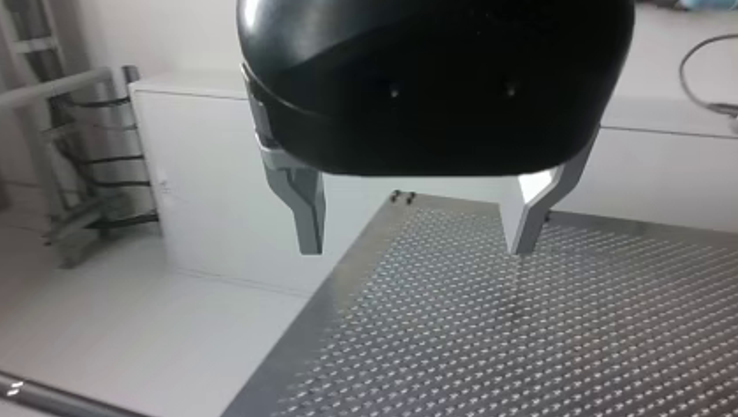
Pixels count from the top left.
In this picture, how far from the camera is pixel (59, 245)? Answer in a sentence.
Pixel (59, 245) lies at roughly 211.0 centimeters from the camera.
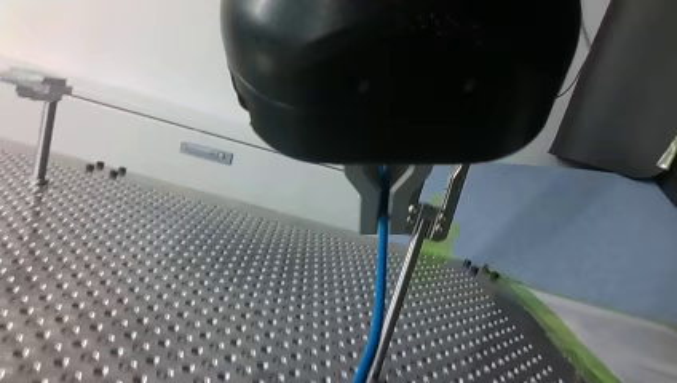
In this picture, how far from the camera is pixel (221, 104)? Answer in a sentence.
Pixel (221, 104) lies at roughly 134.5 centimeters from the camera.
